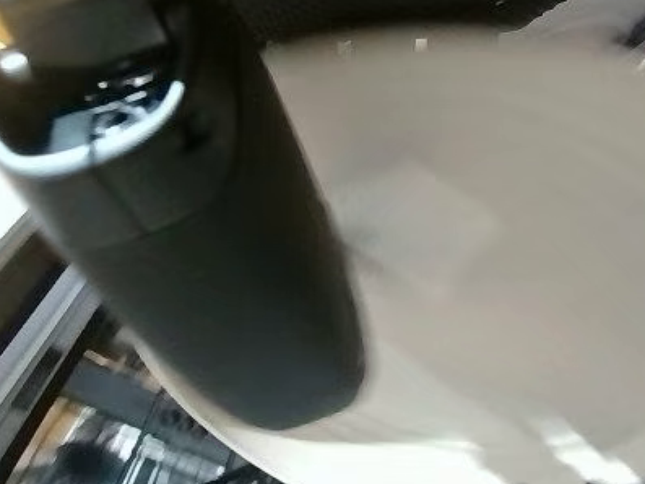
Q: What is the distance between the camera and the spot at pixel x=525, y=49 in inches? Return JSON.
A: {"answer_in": 3.9}
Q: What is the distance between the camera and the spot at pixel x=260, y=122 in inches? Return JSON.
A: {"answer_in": 2.8}
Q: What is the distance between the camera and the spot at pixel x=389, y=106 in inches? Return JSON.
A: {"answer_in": 4.5}
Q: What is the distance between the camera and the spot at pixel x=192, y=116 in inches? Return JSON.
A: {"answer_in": 2.5}
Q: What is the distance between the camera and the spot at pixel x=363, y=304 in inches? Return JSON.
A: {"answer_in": 4.9}
